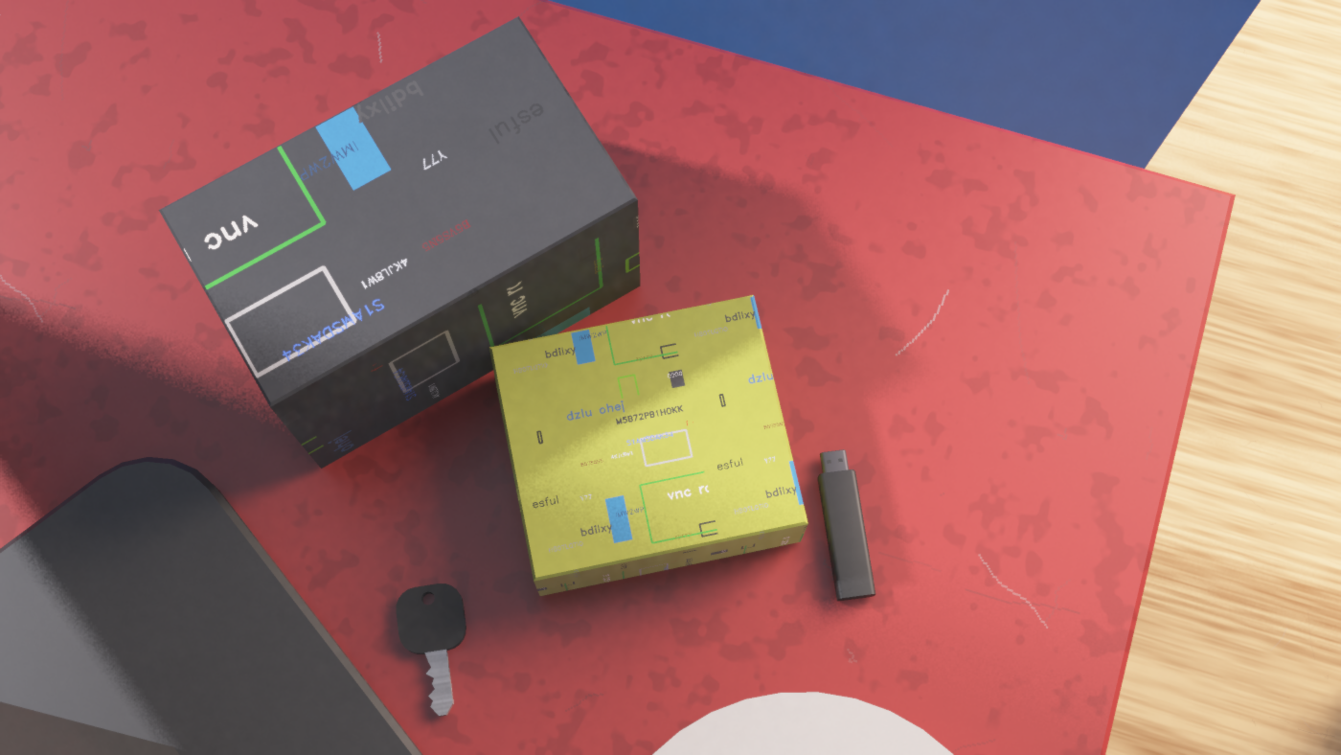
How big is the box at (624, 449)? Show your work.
Real span ≈ 8.2 cm
Endpoints: (513, 472), (783, 418)
Span in pixels = √((783 - 513)² + (472 - 418)²) = 275 px
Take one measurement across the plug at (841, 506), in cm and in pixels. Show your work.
Real span ≈ 4.6 cm
Endpoints: (832, 451), (856, 598)
Span in pixels = √((856 - 832)² + (598 - 451)²) = 149 px
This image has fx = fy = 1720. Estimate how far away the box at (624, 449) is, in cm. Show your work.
Distance from the camera = focal length · real span / span in pixels = 1720 · 8.2 / 275 = 51.3 cm
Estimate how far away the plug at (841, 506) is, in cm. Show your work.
Distance from the camera = focal length · real span / span in pixels = 1720 · 4.6 / 149 = 53.1 cm
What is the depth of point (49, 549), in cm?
51.9
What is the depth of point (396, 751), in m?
0.503
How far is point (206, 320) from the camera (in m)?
0.550
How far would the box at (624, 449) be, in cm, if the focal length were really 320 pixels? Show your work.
Distance from the camera = focal length · real span / span in pixels = 320 · 8.2 / 275 = 9.5 cm
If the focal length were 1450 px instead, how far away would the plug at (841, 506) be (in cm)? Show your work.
Distance from the camera = focal length · real span / span in pixels = 1450 · 4.6 / 149 = 44.8 cm
